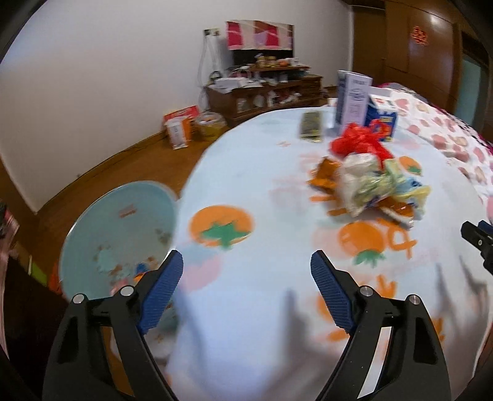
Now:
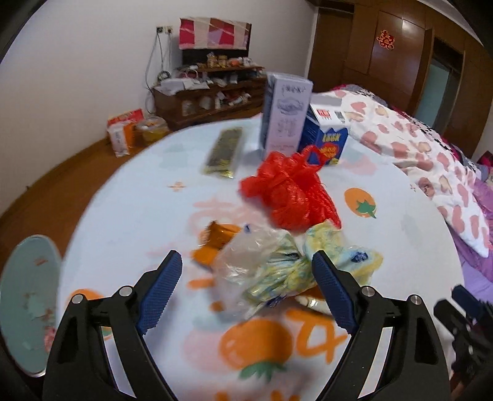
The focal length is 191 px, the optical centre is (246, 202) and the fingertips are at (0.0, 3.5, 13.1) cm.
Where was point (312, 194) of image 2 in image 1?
[381, 151]
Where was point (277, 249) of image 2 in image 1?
[371, 165]
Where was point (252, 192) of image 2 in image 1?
[340, 149]
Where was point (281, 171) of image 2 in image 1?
[359, 134]
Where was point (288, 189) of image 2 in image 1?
[366, 145]
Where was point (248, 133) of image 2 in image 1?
[324, 115]
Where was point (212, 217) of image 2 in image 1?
[315, 162]
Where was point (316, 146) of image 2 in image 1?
[378, 121]
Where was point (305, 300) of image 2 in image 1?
[387, 210]
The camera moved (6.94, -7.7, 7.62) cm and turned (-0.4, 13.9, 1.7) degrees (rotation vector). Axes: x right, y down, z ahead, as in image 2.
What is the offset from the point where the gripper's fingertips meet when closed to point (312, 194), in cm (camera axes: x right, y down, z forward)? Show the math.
Same point in image 1: (381, 151)
Lens distortion: too large to triangulate
Depth ≈ 19.7 cm
Right of the camera ≈ 7.2 cm
Down from the camera ≈ -0.9 cm
Offset = (right, down, depth) - fingertips = (7.2, -0.9, 19.7) - (0.0, 3.5, 13.1) = (7.2, -4.4, 6.6) cm
Would the fingertips close on that exact spot? no
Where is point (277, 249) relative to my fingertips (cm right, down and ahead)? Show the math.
Same point in image 1: (371, 165)
Lens distortion: too large to triangulate
Depth ≈ 12.3 cm
Right of the camera = (x - centre x) × depth / focal length = (277 - 246) × 12.3 / 191 = 2.0 cm
Down from the camera = (y - centre y) × depth / focal length = (249 - 202) × 12.3 / 191 = 3.0 cm
Offset = (right, down, depth) - fingertips = (2.0, 3.0, 12.3) - (0.0, 3.5, 13.1) = (2.0, -0.5, -0.8) cm
Would the fingertips close on that exact spot? maybe
